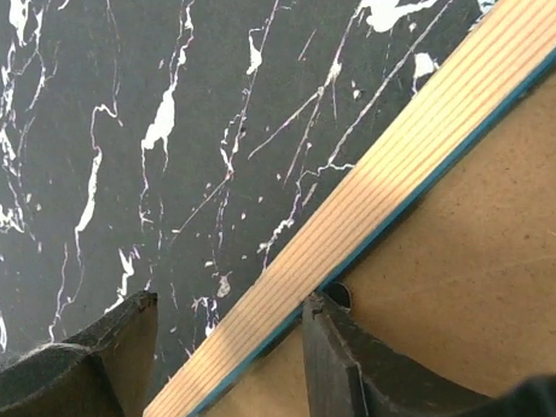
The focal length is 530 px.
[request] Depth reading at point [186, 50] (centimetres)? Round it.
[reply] The camera is 19 cm from point [186, 50].
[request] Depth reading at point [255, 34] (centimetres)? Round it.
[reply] The camera is 17 cm from point [255, 34].
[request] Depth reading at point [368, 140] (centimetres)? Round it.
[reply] The camera is 15 cm from point [368, 140].
